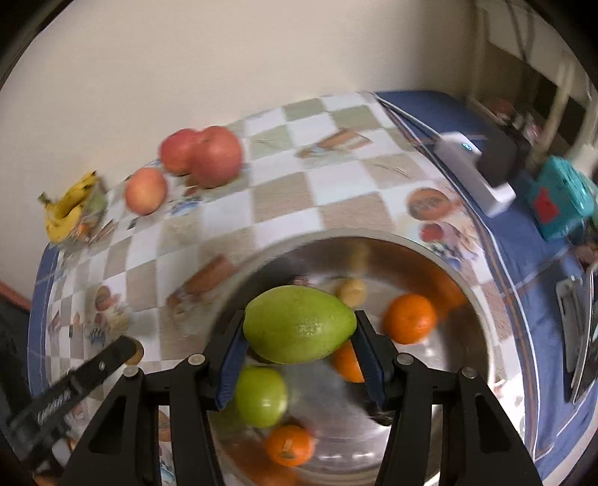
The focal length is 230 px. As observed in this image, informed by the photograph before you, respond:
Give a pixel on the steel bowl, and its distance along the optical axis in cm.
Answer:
[482,322], 12.6 cm

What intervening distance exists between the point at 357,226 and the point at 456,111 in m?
0.34

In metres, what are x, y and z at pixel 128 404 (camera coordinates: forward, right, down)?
(0.047, -0.055, 0.048)

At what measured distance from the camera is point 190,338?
0.663 ft

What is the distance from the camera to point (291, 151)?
0.944ft

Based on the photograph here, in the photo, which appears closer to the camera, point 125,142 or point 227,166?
point 227,166

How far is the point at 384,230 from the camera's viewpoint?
0.20 metres

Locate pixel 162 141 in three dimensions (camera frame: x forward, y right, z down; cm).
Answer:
(34.5, -26.2, -22.3)

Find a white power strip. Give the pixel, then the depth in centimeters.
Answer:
(471, 169), 19.0 centimeters

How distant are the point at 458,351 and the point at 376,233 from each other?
0.399 ft

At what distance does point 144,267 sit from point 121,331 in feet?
0.30

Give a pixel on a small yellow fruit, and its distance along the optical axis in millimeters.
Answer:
[351,292], 172 millimeters

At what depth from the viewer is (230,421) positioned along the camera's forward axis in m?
0.15

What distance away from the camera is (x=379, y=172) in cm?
23.0

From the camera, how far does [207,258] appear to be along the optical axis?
0.751 feet

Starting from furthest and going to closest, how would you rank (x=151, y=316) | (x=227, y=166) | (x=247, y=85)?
1. (x=247, y=85)
2. (x=227, y=166)
3. (x=151, y=316)

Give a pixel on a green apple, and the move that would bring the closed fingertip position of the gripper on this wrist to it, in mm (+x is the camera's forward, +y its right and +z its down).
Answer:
(261,396), offset (8, -27, 61)

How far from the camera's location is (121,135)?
0.30 metres

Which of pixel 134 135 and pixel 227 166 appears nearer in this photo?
pixel 227 166

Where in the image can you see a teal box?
(561,198)

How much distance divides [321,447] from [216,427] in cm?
8.6

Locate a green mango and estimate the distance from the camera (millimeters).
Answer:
(299, 324), 93 millimeters

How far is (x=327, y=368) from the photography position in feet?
0.55
